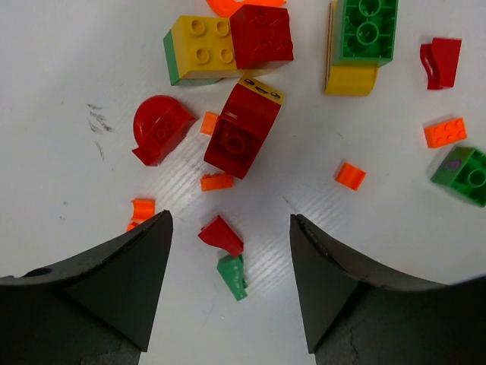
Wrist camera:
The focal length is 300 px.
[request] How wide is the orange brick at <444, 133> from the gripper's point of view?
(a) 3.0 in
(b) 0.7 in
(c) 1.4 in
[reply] (b) 0.7 in
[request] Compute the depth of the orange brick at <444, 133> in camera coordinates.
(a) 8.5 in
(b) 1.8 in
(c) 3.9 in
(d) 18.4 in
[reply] (a) 8.5 in
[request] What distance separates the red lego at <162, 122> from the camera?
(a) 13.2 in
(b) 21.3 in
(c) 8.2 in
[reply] (c) 8.2 in
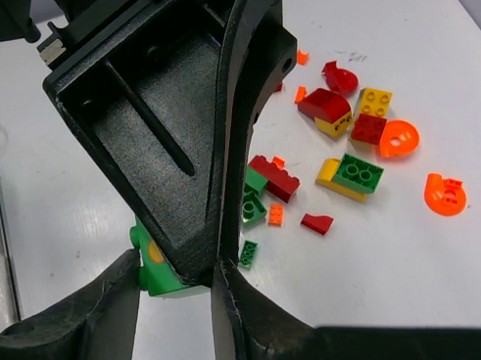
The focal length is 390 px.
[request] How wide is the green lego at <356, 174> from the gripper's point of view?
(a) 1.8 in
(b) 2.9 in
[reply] (a) 1.8 in
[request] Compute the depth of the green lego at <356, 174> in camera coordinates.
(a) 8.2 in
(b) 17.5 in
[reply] (b) 17.5 in
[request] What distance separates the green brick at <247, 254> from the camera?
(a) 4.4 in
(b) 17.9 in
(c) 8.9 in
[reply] (b) 17.9 in
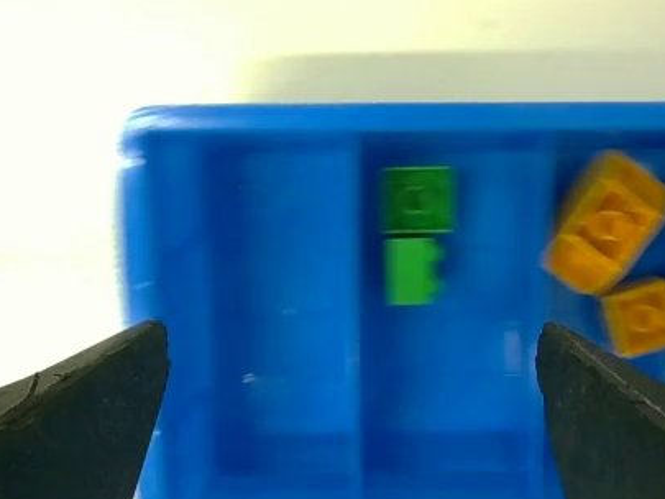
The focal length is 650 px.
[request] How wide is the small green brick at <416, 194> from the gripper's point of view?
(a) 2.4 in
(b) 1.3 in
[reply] (b) 1.3 in
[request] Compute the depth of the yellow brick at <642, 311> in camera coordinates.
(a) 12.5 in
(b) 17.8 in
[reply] (a) 12.5 in
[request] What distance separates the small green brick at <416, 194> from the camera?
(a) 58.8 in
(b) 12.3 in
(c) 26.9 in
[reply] (b) 12.3 in
